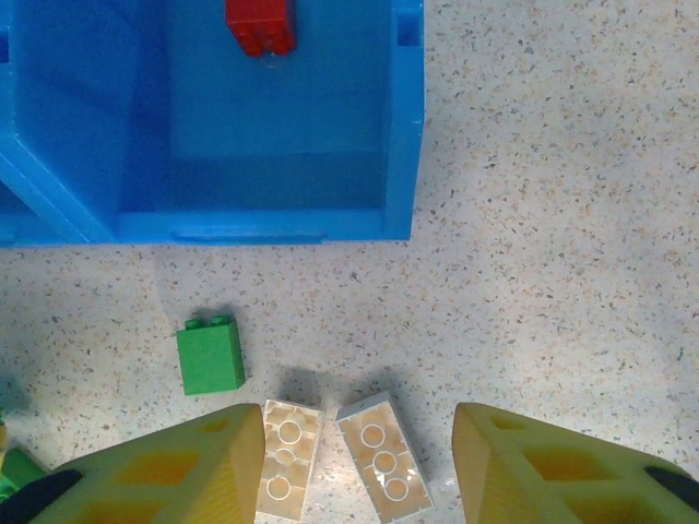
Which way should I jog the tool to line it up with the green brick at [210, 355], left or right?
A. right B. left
B
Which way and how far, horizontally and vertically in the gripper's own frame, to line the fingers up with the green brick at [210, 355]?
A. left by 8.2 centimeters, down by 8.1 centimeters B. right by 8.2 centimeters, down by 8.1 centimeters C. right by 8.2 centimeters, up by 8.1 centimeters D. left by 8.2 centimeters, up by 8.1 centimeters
A
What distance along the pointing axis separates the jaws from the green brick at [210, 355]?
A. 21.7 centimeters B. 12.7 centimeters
B
